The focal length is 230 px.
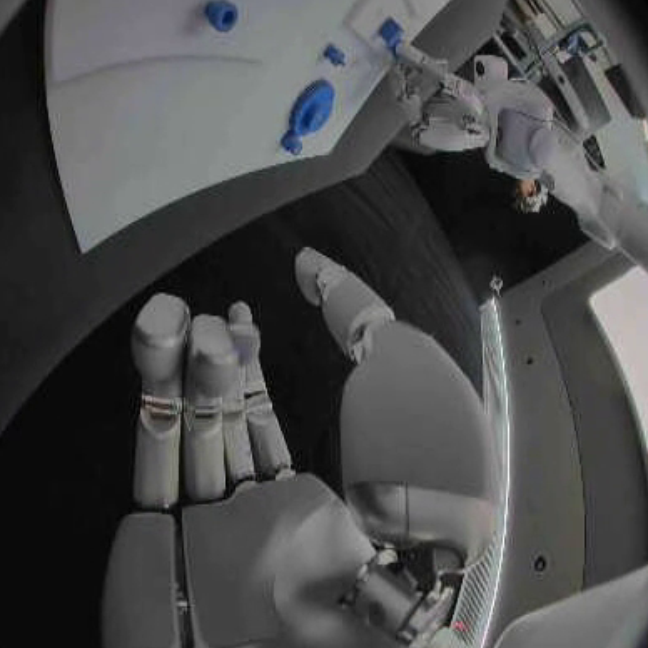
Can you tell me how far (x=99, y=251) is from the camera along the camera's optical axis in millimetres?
130

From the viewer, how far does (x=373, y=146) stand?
23.16 inches

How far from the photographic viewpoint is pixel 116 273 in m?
0.165

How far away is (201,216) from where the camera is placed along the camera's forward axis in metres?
0.241

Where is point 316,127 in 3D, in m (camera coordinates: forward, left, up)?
(0.228, 0.004, 0.183)

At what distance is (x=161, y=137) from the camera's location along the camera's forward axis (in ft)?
0.359

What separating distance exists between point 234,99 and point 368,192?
1800 millimetres

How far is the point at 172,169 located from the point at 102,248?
0.278 ft

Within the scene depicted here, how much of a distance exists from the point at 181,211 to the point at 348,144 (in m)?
0.388

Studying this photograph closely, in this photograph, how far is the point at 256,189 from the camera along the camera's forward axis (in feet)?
1.009

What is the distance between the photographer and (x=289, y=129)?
0.746 feet

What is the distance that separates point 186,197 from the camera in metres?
0.196

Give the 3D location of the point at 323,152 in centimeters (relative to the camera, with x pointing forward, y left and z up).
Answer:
(36.2, -0.4, 24.4)

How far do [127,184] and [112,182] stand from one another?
1.4cm

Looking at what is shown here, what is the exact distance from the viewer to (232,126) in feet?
0.522

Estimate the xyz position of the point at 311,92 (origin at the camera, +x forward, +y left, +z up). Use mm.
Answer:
(187, 7, 189)
